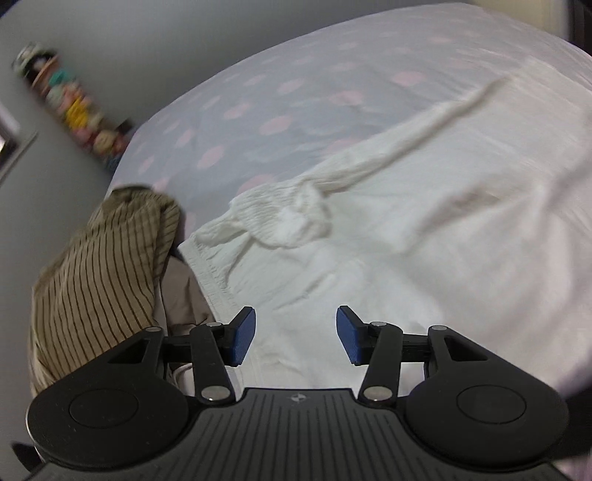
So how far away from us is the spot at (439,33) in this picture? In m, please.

0.538 m

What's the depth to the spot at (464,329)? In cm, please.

20.3 cm

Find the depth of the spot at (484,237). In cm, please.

23.4 cm

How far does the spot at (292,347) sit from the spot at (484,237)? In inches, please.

8.9 in

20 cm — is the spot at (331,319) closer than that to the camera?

no

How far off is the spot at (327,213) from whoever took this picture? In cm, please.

33.6 cm

